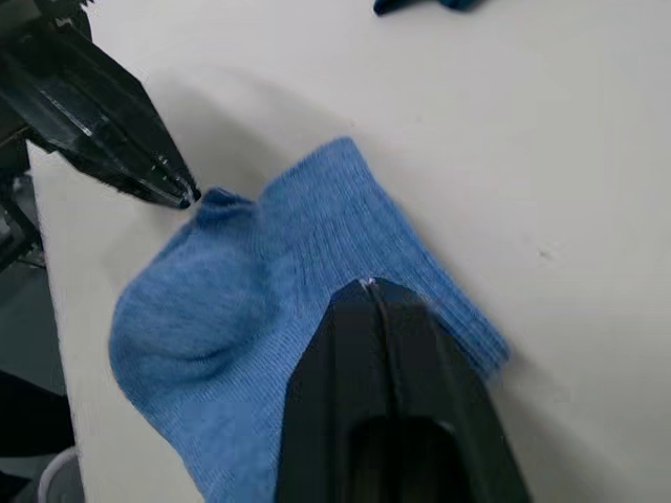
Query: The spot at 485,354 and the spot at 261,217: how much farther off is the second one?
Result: 38 mm
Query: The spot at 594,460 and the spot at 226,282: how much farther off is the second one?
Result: 26 mm
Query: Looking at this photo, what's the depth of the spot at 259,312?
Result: 118 mm
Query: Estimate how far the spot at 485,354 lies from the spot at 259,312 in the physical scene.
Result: 62 mm
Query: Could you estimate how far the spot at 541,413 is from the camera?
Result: 101 mm
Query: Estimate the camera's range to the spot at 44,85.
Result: 121 mm
